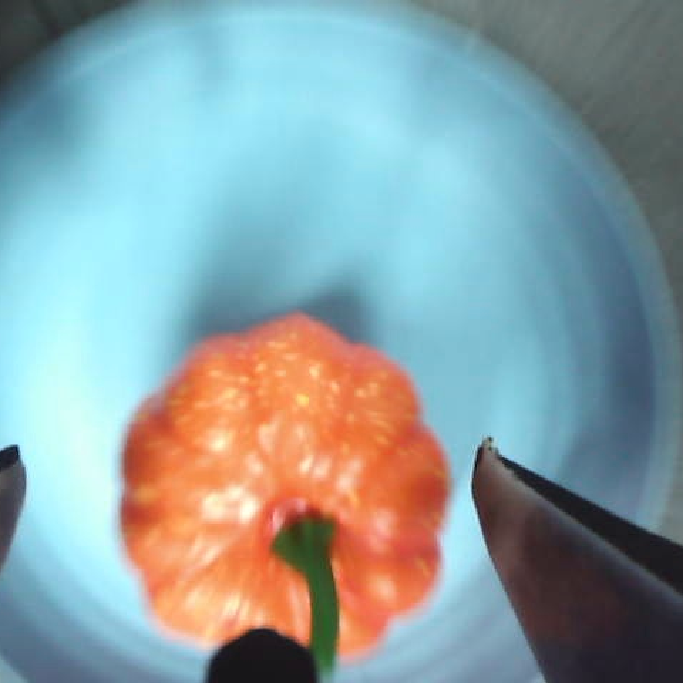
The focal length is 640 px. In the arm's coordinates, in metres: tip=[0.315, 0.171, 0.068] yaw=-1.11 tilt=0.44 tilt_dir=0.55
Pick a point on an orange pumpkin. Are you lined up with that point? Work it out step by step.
Orange pumpkin: at (286, 423)
Going straight down, the gripper lands at: (251, 462)
Offset right in the image: about 0.008 m
Offset up in the image: about 0.009 m
Image right, in the arm's axes = (cos(yaw), sin(yaw)) = (cos(-1.11), sin(-1.11)) = (0.445, -0.896)
Image up, in the arm's axes = (-sin(yaw), cos(yaw)) = (0.896, 0.445)
Move = offset right * image right + offset up * image up = 0.008 * (0.445, -0.896) + 0.009 * (0.896, 0.445) = (0.012, -0.003) m
Target = tip + move = (0.315, 0.171) + (0.012, -0.003) = (0.327, 0.168) m
Distance to move = sqrt(0.012^2 + (-0.003)^2) = 0.012 m
Lined up (within 0.02 m)? 0.012 < 0.02, so yes
